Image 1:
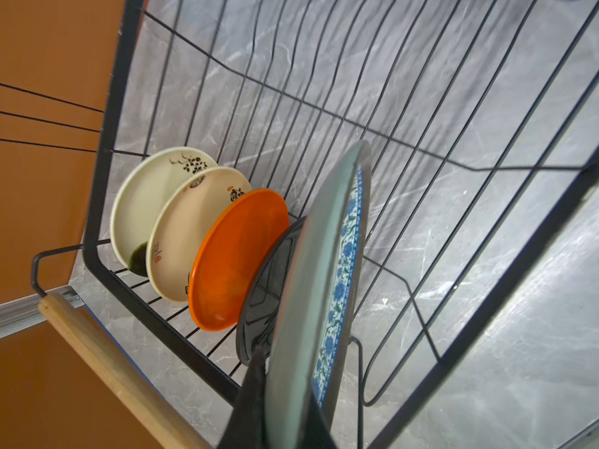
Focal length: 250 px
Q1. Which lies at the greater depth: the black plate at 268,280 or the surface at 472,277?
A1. the surface at 472,277

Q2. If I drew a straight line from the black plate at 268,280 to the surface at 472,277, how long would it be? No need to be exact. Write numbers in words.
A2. twenty-two centimetres

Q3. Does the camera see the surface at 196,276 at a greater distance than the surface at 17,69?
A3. no

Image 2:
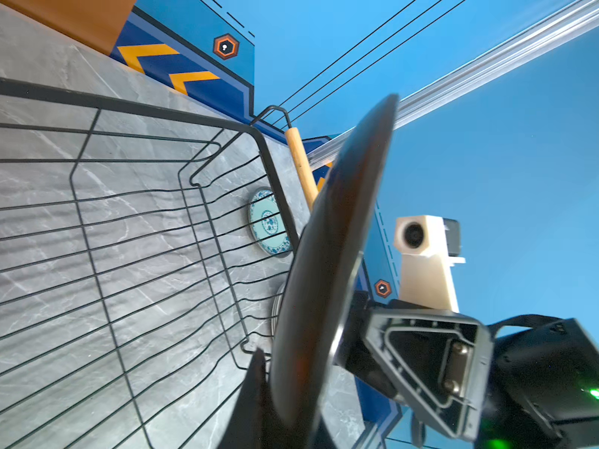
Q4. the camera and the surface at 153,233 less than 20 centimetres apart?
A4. no

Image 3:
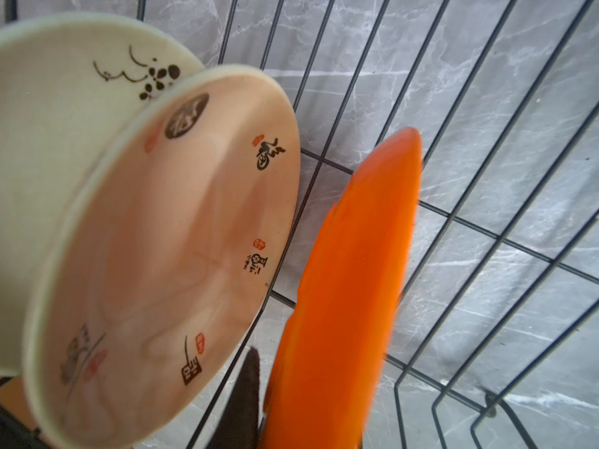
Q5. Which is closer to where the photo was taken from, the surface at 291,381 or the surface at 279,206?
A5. the surface at 291,381

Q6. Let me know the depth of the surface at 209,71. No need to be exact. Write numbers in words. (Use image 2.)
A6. forty-five centimetres

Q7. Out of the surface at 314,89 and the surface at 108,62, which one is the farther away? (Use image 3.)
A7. the surface at 314,89

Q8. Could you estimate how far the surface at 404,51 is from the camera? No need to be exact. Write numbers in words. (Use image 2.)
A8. fifty-three centimetres

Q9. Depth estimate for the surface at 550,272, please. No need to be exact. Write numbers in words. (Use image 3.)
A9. seventeen centimetres

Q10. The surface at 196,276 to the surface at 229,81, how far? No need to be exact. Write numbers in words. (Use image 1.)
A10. twenty-six centimetres

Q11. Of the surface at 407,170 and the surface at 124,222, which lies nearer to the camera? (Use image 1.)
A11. the surface at 124,222

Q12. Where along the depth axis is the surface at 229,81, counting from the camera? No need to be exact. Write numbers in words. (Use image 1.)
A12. thirty-three centimetres

